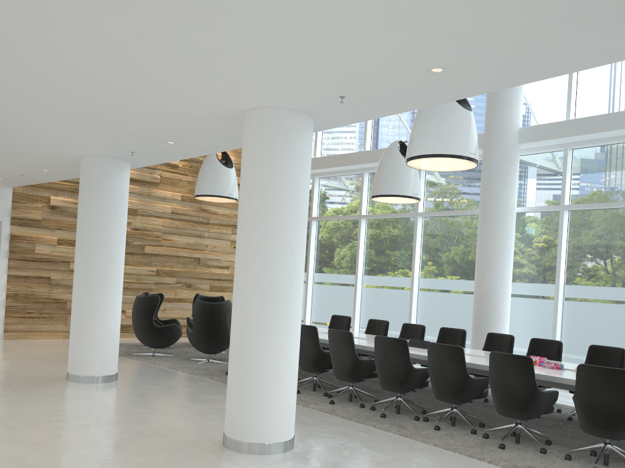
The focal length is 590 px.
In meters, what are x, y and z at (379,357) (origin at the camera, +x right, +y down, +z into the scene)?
(0.81, 1.49, 7.09)

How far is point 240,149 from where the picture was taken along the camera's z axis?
625 inches

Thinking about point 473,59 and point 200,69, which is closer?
point 473,59

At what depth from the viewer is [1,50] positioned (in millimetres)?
4463

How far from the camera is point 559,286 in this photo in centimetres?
1036

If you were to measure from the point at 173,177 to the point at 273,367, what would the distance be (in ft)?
33.3

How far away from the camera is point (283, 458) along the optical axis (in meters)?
5.09

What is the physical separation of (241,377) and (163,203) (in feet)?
32.2

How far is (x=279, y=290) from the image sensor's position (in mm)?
5284

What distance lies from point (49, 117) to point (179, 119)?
1.43 m

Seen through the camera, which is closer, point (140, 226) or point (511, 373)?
point (511, 373)

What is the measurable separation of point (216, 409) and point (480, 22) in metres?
5.13

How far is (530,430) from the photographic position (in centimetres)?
602

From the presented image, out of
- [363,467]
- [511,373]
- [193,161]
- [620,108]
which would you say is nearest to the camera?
[363,467]

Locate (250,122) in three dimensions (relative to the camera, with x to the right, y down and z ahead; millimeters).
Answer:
(-558, -1002, 5491)

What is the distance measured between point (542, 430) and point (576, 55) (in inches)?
179

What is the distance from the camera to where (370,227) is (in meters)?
13.9

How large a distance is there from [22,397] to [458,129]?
596 cm

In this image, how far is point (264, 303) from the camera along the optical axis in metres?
5.26

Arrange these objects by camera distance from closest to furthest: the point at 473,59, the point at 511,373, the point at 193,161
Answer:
the point at 473,59 < the point at 511,373 < the point at 193,161

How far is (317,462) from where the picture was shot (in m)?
5.03

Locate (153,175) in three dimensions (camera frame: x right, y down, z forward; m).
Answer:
(-3.76, -1.38, 14.21)

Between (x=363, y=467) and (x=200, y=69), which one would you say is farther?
(x=363, y=467)
